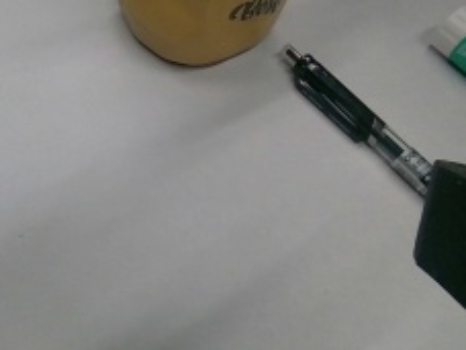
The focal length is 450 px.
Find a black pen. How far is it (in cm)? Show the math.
Location: (321, 89)
Edge pixels: (344, 132), (367, 106)
Apparent span = √((367 − 344)² + (132 − 106)²) = 35 px
Actual span ≈ 1.6 cm
Depth = focal length × actual span ÷ apparent span = 450 × 1.6 ÷ 35 = 20.6 cm
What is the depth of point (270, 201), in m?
0.177
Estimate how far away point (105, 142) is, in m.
0.180
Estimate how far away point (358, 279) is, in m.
0.165
